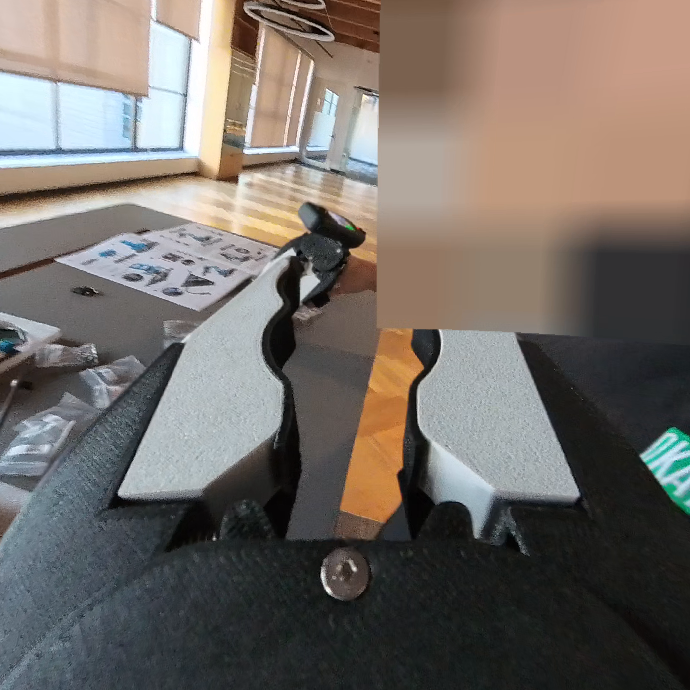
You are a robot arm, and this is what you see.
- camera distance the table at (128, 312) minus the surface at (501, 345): 53.4 cm.
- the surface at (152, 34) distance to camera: 446.0 cm.
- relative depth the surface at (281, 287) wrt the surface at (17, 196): -358.6 cm.
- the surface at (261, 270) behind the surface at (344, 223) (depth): 34.5 cm.
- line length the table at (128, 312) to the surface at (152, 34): 569.9 cm.
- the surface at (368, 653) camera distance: 4.9 cm.
